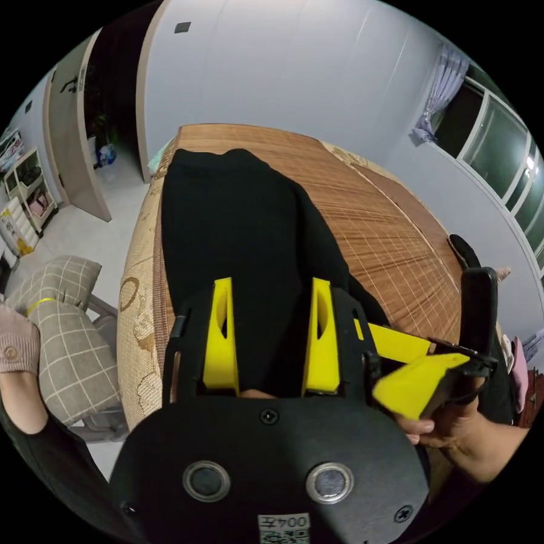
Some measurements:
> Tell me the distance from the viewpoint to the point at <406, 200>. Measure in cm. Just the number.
76.7
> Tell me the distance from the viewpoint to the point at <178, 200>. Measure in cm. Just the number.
24.4
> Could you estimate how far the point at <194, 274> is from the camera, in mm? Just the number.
192
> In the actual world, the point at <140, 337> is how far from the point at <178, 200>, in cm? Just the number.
21.4
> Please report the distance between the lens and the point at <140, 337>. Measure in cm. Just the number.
14.1
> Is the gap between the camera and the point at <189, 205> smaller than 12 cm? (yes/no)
No
